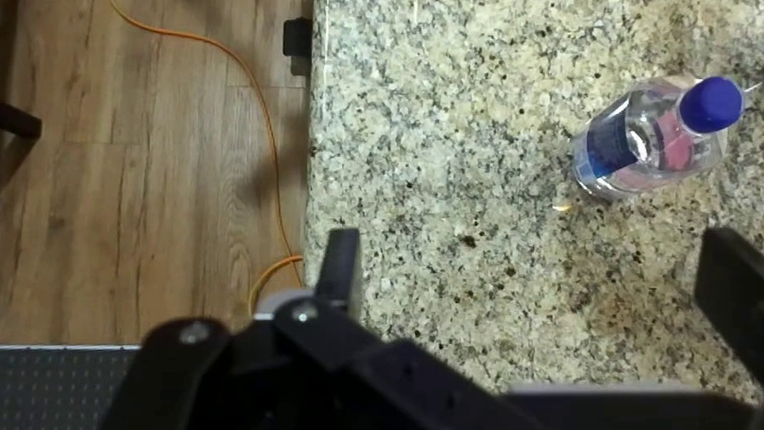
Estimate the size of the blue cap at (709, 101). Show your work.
Physical span ≈ 3.0 cm
Opposite edges: (699, 81), (723, 129)
Apparent span = √((723 − 699)² + (129 − 81)²) = 54 px
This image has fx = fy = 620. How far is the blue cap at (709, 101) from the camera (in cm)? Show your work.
Depth = focal length × physical span ÷ apparent span = 620 × 3.0 ÷ 54 = 34.4 cm
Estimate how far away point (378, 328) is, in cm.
49.8
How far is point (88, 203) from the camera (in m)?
1.34
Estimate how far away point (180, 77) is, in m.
1.39
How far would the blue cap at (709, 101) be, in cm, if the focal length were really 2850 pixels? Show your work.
Depth = focal length × physical span ÷ apparent span = 2850 × 3.0 ÷ 54 = 158.3 cm
